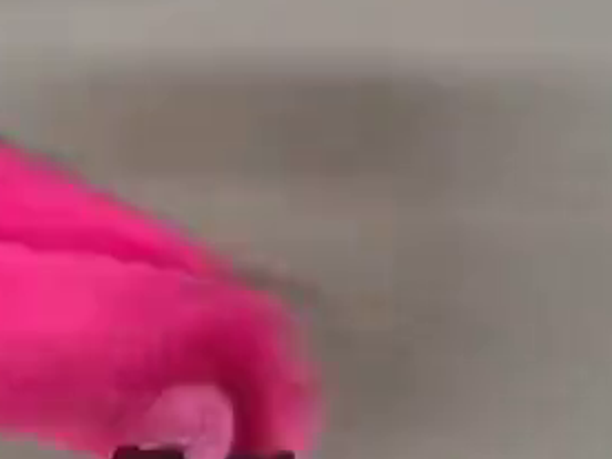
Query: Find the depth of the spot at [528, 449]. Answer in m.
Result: 0.282 metres
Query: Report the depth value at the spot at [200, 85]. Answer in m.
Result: 0.233 metres
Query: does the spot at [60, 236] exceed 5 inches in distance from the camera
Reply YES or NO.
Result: YES
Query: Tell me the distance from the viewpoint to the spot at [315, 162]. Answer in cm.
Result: 24.4 centimetres
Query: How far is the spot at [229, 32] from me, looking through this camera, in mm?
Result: 230 millimetres
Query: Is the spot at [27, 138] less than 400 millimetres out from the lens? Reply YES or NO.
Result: YES
